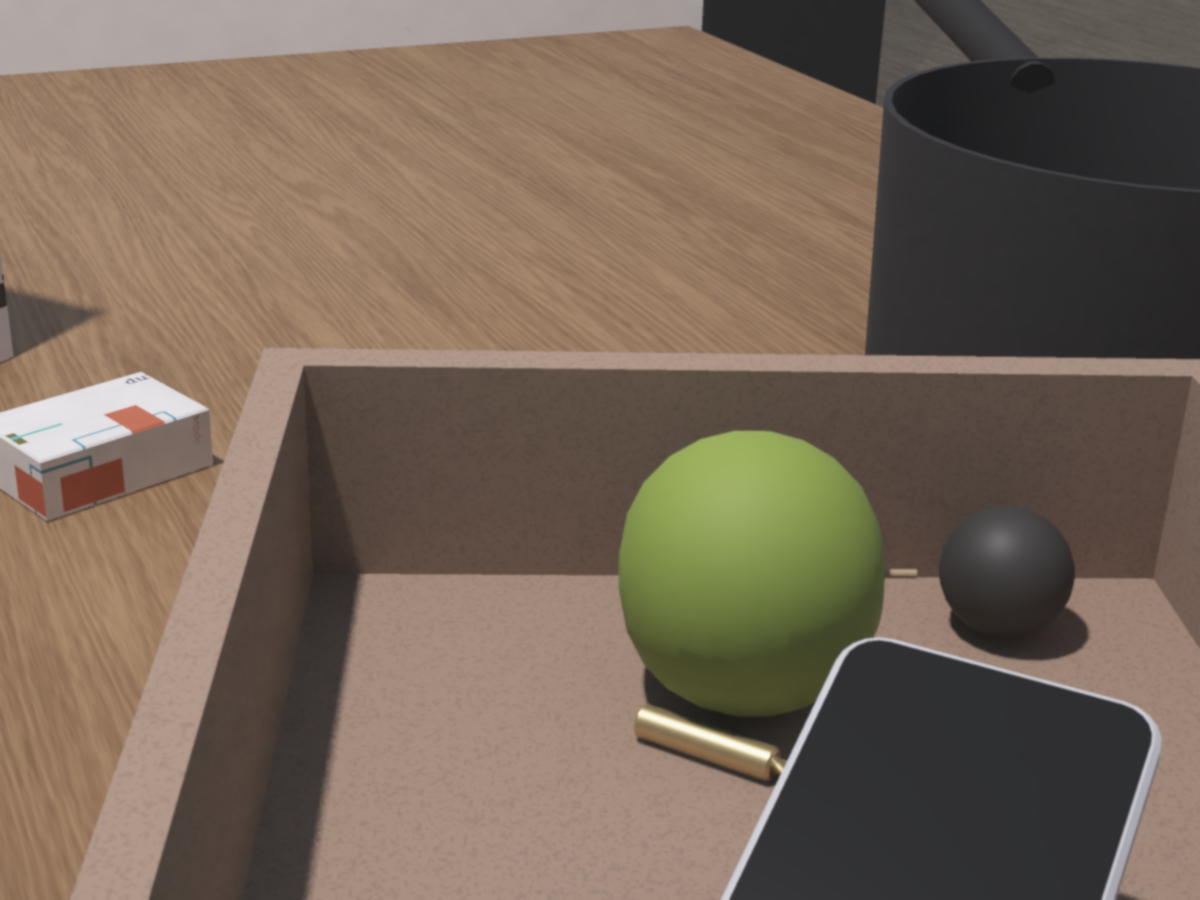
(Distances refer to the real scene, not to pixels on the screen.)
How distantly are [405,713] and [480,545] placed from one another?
8.2cm

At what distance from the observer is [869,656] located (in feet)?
1.34

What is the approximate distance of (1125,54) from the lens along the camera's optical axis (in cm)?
485.0

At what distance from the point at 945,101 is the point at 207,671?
0.48m

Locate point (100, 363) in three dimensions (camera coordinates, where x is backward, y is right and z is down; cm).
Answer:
(-71.1, -20.4, -3.5)

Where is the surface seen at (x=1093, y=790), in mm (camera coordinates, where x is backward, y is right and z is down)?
(-374, 106, 73)

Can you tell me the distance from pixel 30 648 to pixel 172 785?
200mm

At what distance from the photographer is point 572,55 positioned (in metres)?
1.24

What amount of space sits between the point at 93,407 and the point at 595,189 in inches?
15.73

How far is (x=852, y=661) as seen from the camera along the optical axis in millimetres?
409

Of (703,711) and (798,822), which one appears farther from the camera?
(703,711)

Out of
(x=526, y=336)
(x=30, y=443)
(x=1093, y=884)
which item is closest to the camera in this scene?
(x=1093, y=884)

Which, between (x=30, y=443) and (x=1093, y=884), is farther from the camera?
(x=30, y=443)

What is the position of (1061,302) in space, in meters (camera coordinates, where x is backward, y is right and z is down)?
(-0.608, 0.161, -0.052)

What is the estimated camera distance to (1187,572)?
54.0cm

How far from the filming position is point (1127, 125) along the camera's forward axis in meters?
0.76

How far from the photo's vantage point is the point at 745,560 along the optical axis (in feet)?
1.46

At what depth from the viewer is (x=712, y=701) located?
0.47 metres

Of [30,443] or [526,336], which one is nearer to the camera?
[30,443]

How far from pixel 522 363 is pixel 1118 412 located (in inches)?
7.33

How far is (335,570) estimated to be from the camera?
1.819 feet

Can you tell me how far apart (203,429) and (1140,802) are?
14.44 inches

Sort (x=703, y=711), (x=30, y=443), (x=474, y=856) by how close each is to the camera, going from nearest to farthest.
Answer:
(x=474, y=856) < (x=703, y=711) < (x=30, y=443)
